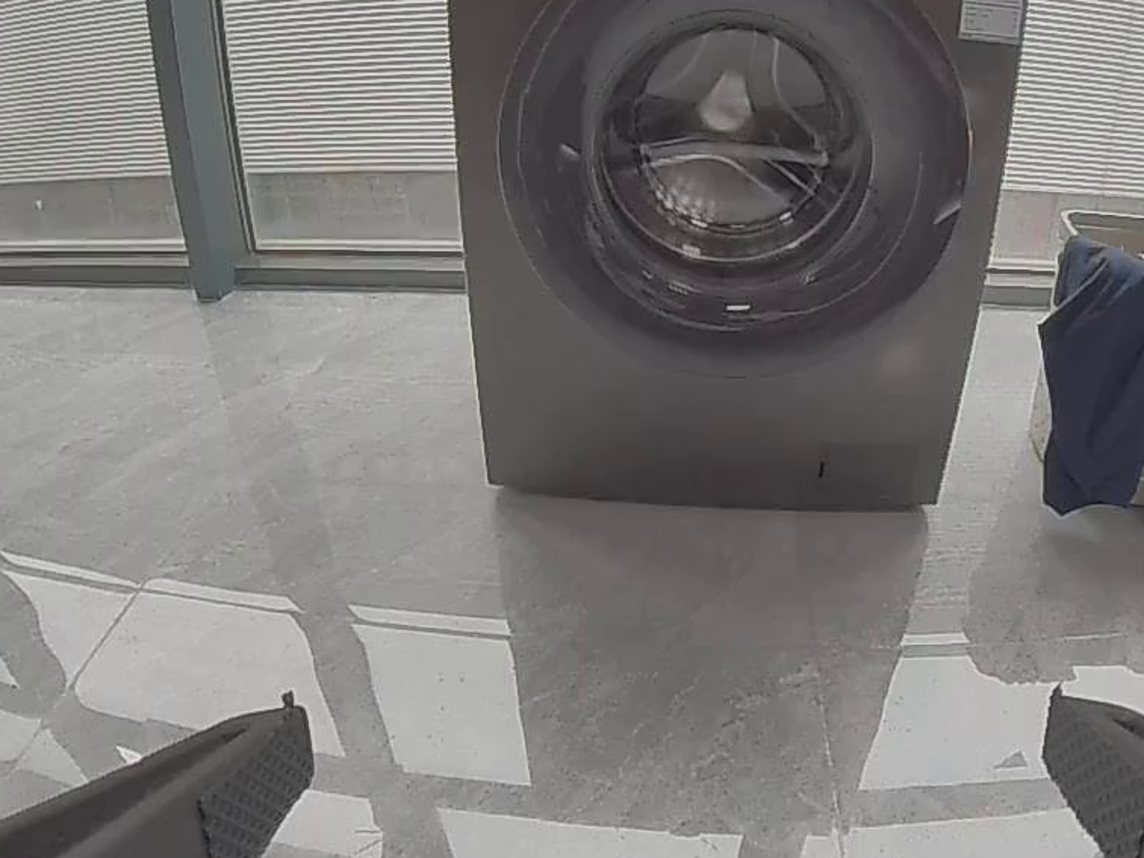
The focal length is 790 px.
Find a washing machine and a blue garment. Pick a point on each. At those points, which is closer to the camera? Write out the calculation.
Washing machine: at (736, 18), depth ≈ 74.0 cm
Blue garment: at (1120, 333), depth ≈ 84.9 cm
Depths: 74.0 < 84.9
Answer: washing machine
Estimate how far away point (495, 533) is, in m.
0.969
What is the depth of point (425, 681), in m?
0.752
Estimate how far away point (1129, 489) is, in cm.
87.8
